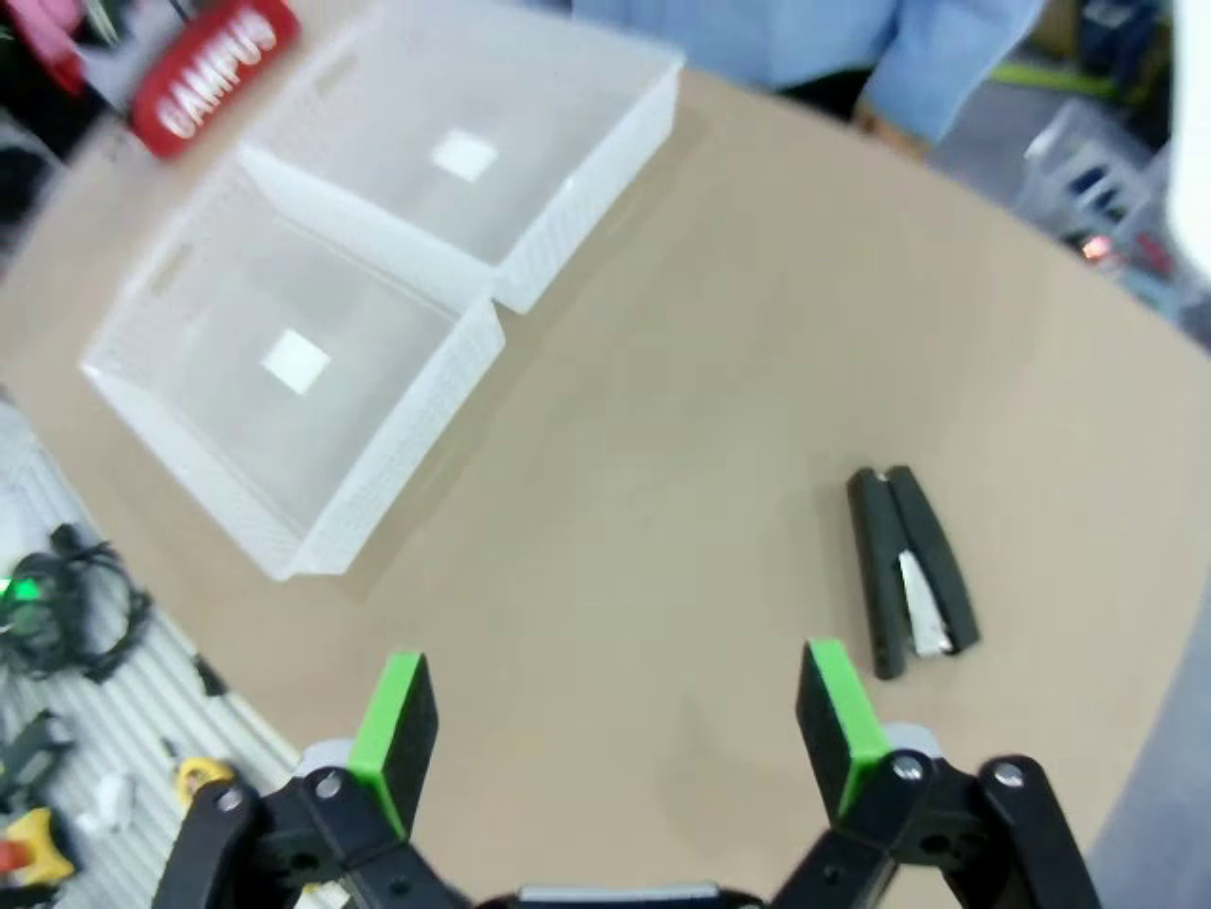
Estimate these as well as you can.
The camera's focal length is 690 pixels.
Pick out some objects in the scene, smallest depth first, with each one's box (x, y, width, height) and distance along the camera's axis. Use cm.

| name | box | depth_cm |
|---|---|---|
| black stapler | [848, 466, 132, 214] | 35.6 |
| clear plastic crate | [81, 163, 422, 416] | 47.3 |
| clear plastic crate | [242, 0, 441, 312] | 50.5 |
| black cable | [0, 525, 151, 159] | 59.4 |
| clear plastic crate | [1014, 100, 140, 137] | 135.4 |

